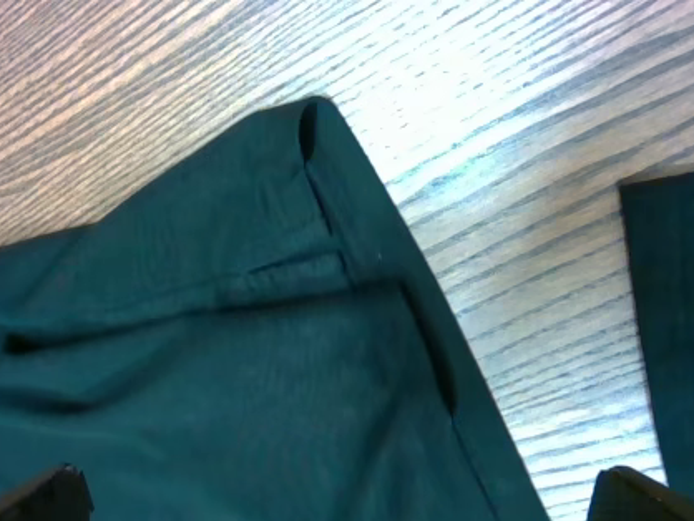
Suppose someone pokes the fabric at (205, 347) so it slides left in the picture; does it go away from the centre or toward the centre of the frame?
away from the centre
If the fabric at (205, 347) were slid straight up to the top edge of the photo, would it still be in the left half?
yes
